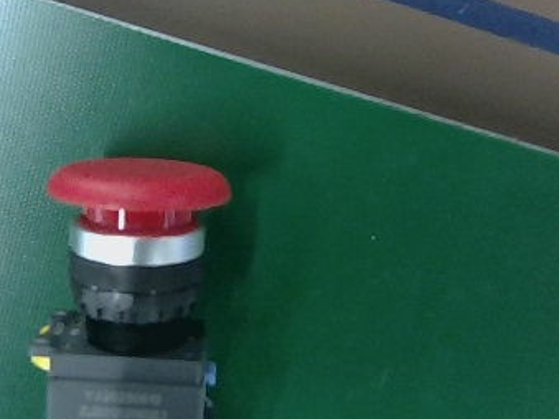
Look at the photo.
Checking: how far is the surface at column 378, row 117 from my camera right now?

Approx. 18.4 cm

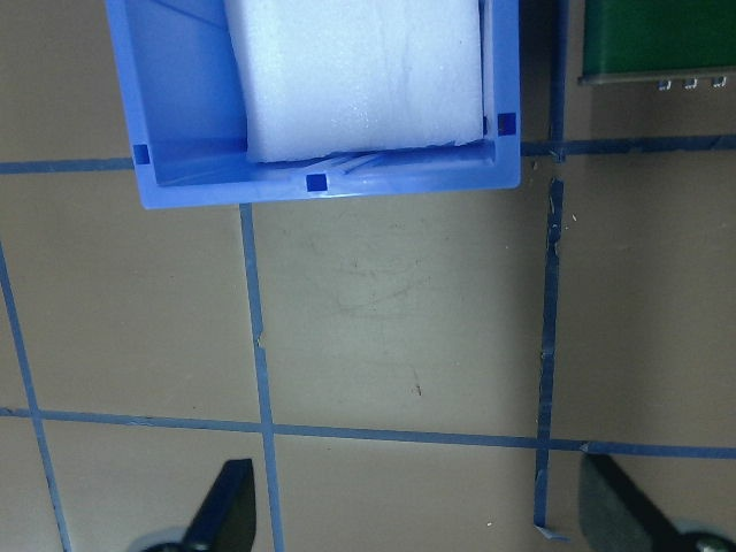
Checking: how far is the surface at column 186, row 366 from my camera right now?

Approx. 48.1 cm

